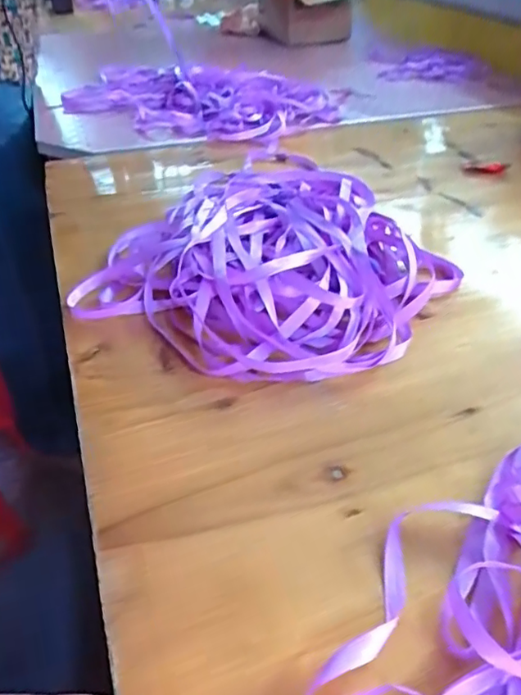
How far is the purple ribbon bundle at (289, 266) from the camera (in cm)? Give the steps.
Edge pixels: (73, 288), (458, 286)
Actual size: about 32.5 cm
Size in pixels = sqrt((458 - 73)^2 + (288 - 286)^2) = 385 px
Focal length: about 540 px
Depth = focal length * actual size / size in pixels = 540 * 32.5 / 385 = 45.6 cm
